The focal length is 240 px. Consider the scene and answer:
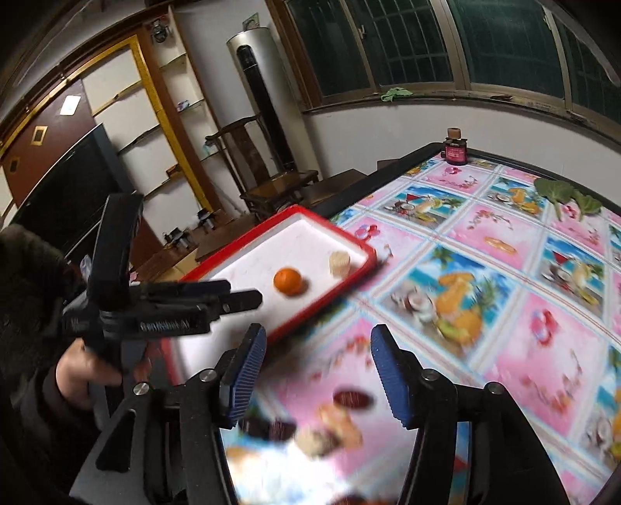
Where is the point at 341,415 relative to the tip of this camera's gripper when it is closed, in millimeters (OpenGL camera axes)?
(21, -96, -55)

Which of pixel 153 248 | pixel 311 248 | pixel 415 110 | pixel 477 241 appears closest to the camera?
pixel 477 241

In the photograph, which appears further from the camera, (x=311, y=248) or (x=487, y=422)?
(x=311, y=248)

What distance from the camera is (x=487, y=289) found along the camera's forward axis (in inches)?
8.86

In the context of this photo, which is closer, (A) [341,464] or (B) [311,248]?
(A) [341,464]

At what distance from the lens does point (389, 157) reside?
1.50 m

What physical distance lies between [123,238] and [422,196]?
1.489ft

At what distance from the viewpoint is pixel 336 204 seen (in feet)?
1.55

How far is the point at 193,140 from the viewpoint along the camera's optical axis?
1.59 m

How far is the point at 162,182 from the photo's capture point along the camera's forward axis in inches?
63.40

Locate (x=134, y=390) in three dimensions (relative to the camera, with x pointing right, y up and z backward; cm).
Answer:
(-6.7, -4.6, -6.0)

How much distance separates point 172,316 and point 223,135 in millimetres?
1739

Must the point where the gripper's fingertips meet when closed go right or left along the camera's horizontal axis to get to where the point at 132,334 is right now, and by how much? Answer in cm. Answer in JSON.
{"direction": "left", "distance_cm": 11.7}

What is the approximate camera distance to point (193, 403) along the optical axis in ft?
0.20

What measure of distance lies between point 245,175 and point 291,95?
0.82 meters

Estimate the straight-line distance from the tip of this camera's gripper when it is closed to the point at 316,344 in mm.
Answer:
131

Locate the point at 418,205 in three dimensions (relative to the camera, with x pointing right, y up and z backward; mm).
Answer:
(181, 110, -390)

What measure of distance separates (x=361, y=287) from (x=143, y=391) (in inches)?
10.33

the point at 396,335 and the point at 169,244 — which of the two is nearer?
the point at 396,335

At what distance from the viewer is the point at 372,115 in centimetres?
136.7

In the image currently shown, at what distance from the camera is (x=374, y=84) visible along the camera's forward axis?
1.26m

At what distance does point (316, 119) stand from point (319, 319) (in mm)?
2017

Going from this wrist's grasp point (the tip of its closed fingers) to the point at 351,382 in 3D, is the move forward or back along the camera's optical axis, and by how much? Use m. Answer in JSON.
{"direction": "forward", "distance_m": 0.078}

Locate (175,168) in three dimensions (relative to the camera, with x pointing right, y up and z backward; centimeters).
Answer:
(-117.6, 82.4, -161.7)

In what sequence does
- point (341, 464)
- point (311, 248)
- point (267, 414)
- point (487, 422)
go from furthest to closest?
point (311, 248)
point (267, 414)
point (341, 464)
point (487, 422)

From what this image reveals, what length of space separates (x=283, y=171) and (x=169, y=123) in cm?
105.4

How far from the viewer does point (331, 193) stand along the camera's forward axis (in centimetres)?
120.5
